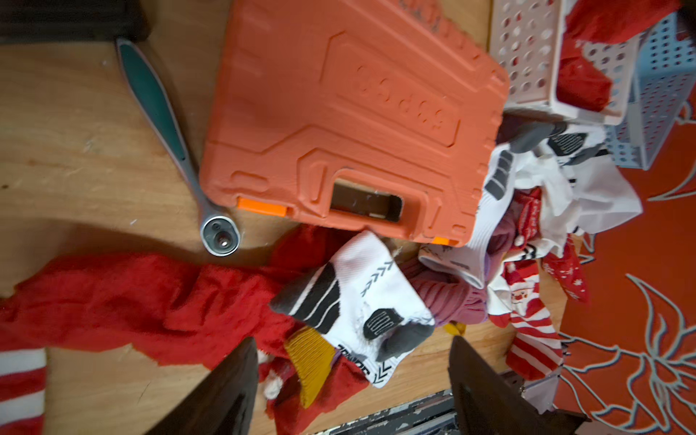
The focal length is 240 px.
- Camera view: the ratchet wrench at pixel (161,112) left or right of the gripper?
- Left
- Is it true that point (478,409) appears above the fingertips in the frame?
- No
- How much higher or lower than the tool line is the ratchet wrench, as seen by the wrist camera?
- Up 68 mm
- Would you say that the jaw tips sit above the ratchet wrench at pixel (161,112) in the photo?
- No
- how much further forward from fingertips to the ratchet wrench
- ~115 mm
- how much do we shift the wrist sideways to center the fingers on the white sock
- Right 10 mm
